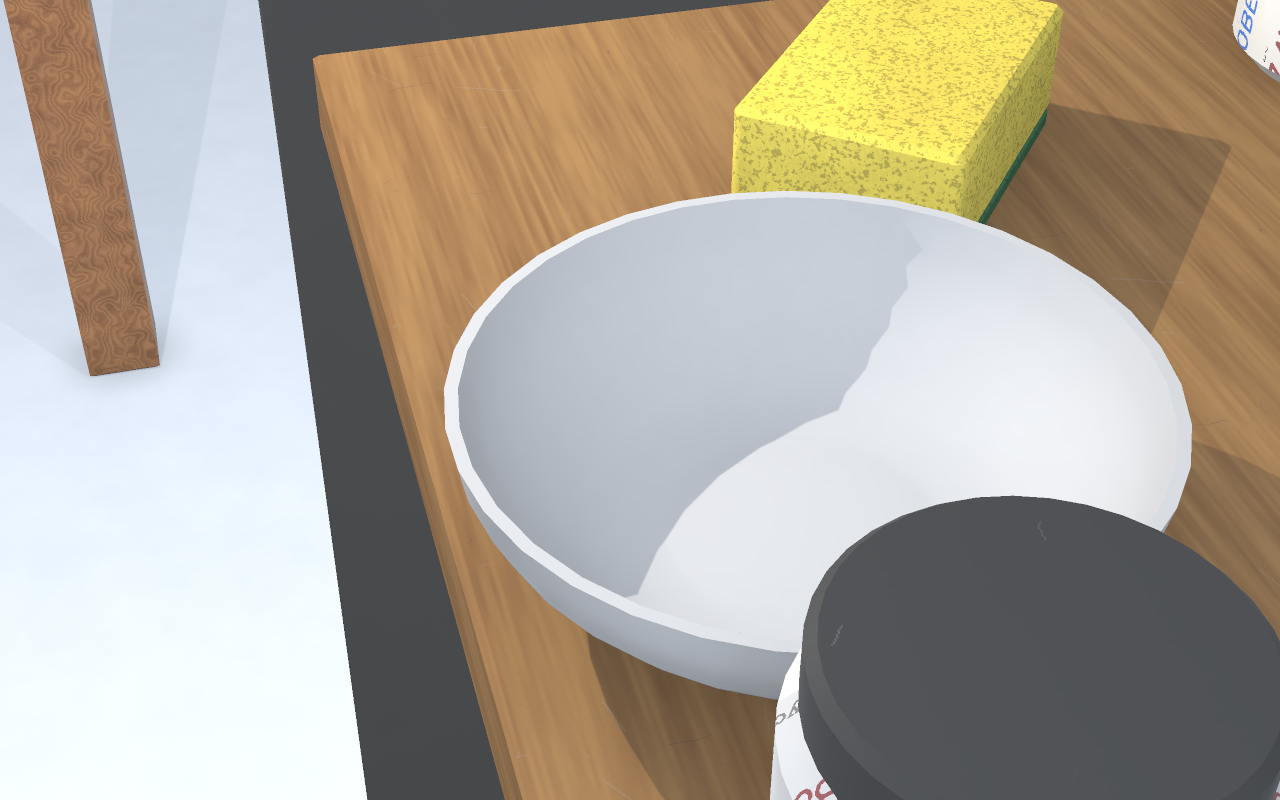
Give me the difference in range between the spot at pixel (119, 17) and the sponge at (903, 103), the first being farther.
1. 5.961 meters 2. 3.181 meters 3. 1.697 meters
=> 3
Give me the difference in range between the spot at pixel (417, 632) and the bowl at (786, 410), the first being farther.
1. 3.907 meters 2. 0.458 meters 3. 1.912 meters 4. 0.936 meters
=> 2
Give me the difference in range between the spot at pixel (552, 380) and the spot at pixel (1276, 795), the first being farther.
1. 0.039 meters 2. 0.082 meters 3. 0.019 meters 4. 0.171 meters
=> 4
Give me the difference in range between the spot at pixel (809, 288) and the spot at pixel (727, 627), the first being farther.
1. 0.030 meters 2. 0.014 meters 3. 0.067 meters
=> 3
